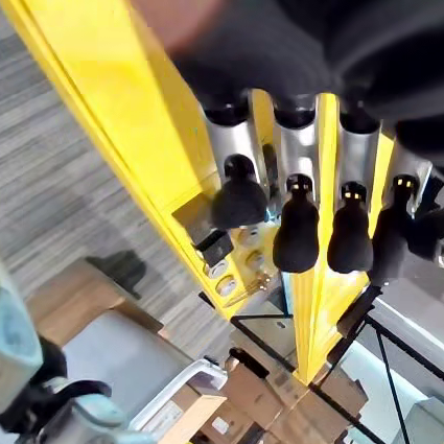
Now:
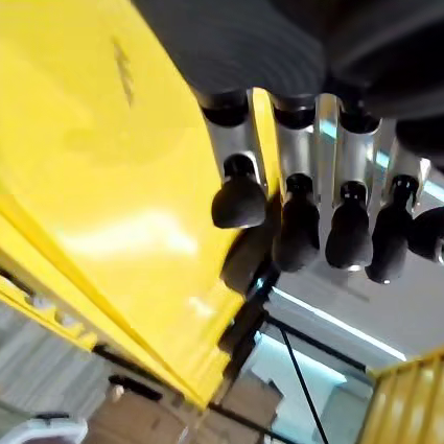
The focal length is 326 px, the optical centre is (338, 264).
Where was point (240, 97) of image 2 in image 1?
on the gripper
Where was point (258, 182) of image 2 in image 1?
on the gripper
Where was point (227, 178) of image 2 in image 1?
on the gripper
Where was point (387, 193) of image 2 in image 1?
on the gripper
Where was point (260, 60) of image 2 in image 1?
on the gripper
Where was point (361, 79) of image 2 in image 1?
on the gripper
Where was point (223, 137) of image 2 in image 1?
on the gripper
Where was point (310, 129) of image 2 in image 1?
on the gripper
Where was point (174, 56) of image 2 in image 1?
on the gripper
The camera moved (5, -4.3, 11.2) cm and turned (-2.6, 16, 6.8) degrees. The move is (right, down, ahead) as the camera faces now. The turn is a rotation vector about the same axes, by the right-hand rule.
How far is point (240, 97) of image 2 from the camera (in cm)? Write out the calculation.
Match in image 1: it moves with the camera, so can't triangulate
Depth: about 10.4 cm
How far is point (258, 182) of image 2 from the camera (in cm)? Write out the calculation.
Match in image 1: it moves with the camera, so can't triangulate
Depth: about 12.7 cm
